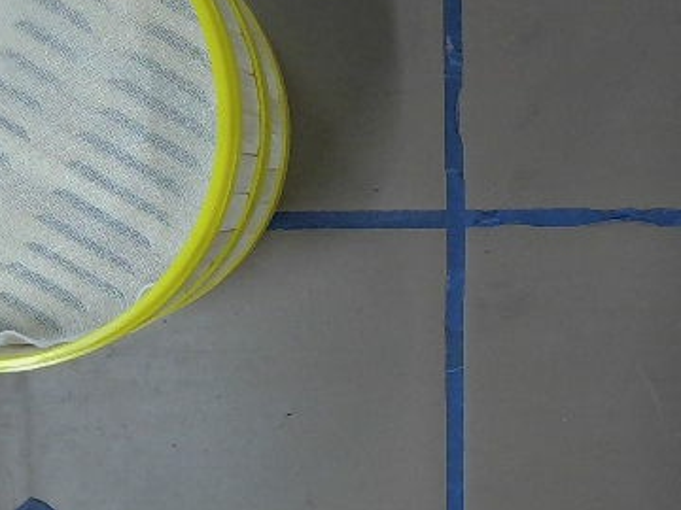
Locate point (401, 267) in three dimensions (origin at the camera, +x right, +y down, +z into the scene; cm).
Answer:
(3.4, 0.7, 48.4)

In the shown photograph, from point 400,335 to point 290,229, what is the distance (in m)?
0.084

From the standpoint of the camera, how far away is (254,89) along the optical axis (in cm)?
39.9

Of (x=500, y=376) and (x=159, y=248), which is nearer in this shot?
(x=159, y=248)

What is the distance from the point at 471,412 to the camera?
48.7cm

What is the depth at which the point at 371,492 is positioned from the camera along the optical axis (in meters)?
0.497

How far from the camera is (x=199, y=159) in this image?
15.81 inches

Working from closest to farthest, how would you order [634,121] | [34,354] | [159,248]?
[34,354] < [159,248] < [634,121]

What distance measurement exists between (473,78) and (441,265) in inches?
4.04

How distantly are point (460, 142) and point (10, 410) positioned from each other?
0.962 feet

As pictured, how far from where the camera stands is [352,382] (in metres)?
0.493

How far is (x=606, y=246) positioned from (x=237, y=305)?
206 millimetres

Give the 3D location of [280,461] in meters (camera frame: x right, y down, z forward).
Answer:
(-0.033, 0.117, 0.502)

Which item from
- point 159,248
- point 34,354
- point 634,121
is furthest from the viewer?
point 634,121

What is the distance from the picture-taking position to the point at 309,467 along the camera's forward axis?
50.0cm

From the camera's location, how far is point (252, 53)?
1.338 feet

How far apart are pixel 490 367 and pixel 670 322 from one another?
10.3 cm

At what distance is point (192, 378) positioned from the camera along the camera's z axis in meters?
0.503

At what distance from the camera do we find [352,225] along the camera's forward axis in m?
0.485

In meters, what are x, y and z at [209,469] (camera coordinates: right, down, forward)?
(-0.074, 0.122, 0.507)

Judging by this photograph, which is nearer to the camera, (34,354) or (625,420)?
(34,354)

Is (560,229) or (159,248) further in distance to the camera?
(560,229)

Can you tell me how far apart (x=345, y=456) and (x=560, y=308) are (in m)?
0.147
